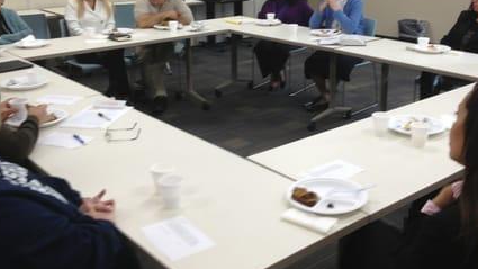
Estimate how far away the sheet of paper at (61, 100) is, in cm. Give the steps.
Endpoints: (36, 99), (81, 99)
Real size ~ 22.1 cm
Size in pixels = 81 - 36 = 45 px
Focal length ~ 540 px
Depth = focal length * real size / size in pixels = 540 * 22.1 / 45 = 265.2 cm
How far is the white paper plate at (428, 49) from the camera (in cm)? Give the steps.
Endpoints: (406, 49), (451, 49)
Real size ~ 31.8 cm
Size in pixels = 451 - 406 = 45 px
Depth = focal length * real size / size in pixels = 540 * 31.8 / 45 = 381.6 cm
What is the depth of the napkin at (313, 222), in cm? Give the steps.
Endpoints: (281, 214), (335, 226)
Real size ~ 15.8 cm
Size in pixels = sqrt((335 - 281)**2 + (226 - 214)**2) = 55 px
Depth = focal length * real size / size in pixels = 540 * 15.8 / 55 = 155.1 cm
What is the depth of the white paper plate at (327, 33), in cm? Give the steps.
Endpoints: (310, 33), (340, 32)
Real size ~ 24.9 cm
Size in pixels = sqrt((340 - 310)**2 + (33 - 32)**2) = 30 px
Depth = focal length * real size / size in pixels = 540 * 24.9 / 30 = 448.2 cm
